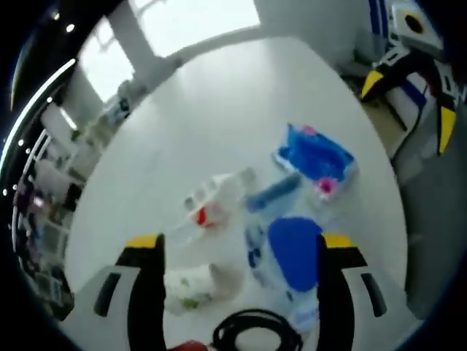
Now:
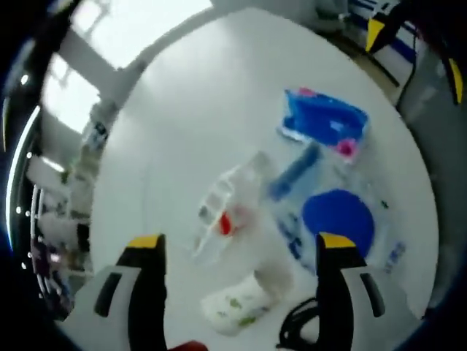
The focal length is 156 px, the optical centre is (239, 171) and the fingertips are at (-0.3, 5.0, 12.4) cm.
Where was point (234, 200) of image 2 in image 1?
[214, 200]
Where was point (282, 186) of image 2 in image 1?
[258, 201]
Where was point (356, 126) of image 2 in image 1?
[339, 168]
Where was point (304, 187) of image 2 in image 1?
[277, 208]
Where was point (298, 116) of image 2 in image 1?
[294, 148]
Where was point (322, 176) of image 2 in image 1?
[296, 204]
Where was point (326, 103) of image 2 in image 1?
[320, 142]
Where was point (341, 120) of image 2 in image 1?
[329, 160]
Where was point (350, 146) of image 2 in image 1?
[330, 185]
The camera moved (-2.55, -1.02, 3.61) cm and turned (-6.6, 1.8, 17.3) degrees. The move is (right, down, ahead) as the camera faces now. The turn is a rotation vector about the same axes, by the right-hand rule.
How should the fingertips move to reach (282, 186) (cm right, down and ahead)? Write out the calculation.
In image 1: (258, 201)
Lens distortion: small
Corrected for the turn = (258, 201) rotated by (6.6, -1.8, -17.3) degrees = (258, 177)
Shift in x = 258 - 282 = -24 px
Pixels from centre = 258 - 239 = 19 px
Depth = (focal length * move right - pixels from centre * move ahead) / shift = (156 * (-2.55) - 19 * 3.61) / (-24) = (-397.8 - 68.59) / (-24) = -466.39 / (-24) = 19.4 cm
Right of the camera = (x - centre x) * depth / focal length = (282 - 239) * 19.4 / 156 = 5.3 cm
Down from the camera = (y - centre y) * depth / focal length = (186 - 171) * 19.4 / 156 = 1.9 cm
Offset = (right, down, depth) - fingertips = (5.3, 1.9, 19.4) - (-0.3, 5.0, 12.4) = (5.6, -3.1, 7.0) cm
Between the fingers? no
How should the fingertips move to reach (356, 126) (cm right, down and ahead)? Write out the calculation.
In image 1: (339, 168)
Lens distortion: too large to triangulate
Depth: about 15.5 cm
Right of the camera: about 15.4 cm
Down from the camera: about -5.9 cm
Offset = (right, down, depth) - fingertips = (15.4, -5.9, 15.5) - (-0.3, 5.0, 12.4) = (15.7, -10.9, 3.1) cm
Between the fingers? no
